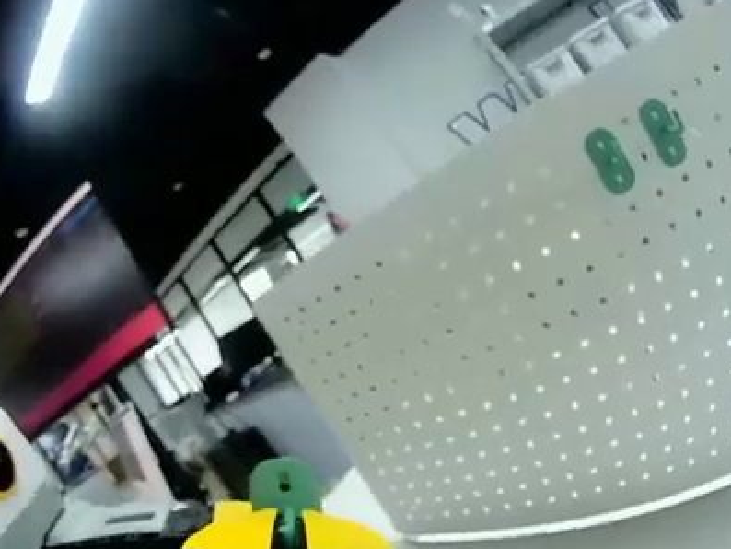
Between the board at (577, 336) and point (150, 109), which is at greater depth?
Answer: point (150, 109)
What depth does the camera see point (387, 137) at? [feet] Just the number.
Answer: 9.0
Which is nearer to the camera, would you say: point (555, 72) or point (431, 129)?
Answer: point (555, 72)
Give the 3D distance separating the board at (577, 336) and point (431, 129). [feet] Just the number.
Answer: 8.9
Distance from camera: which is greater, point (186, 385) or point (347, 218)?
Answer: point (186, 385)
